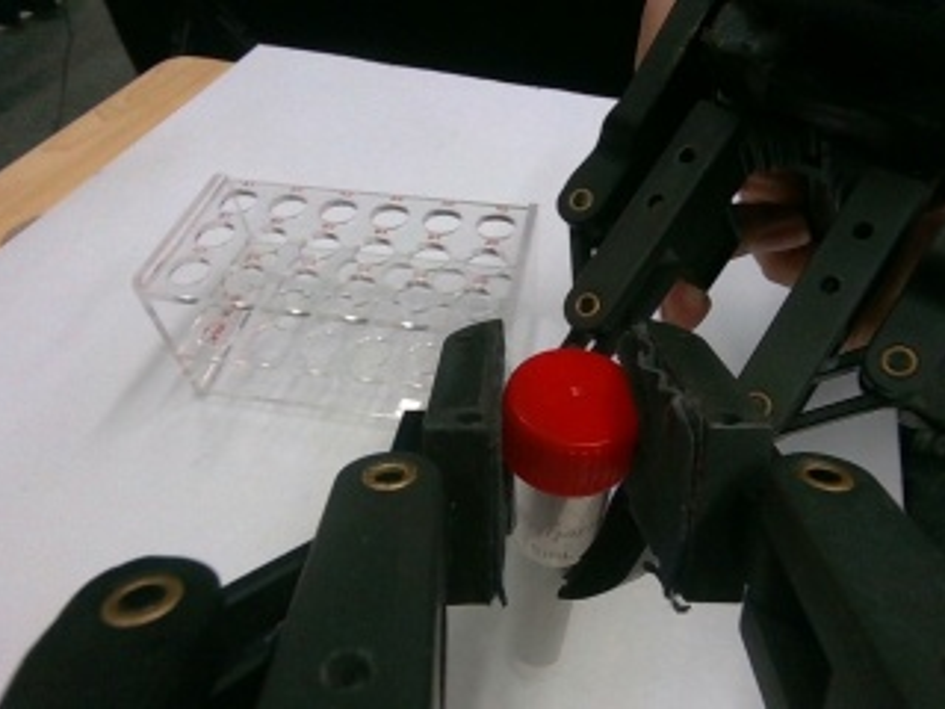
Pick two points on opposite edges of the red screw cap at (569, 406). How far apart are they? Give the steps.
Real size ≈ 2.1 cm
Edges: (566, 349), (574, 494)
Size in the image = √((574 - 566)² + (494 - 349)²) = 145 px
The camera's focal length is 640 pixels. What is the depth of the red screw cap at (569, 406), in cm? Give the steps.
Depth = focal length · real size / size in the image = 640 · 2.1 / 145 = 9.3 cm
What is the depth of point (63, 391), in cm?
31.1
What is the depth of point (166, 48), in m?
1.335
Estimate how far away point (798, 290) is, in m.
0.108
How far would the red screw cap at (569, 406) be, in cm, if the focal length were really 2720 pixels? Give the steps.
Depth = focal length · real size / size in the image = 2720 · 2.1 / 145 = 39.4 cm
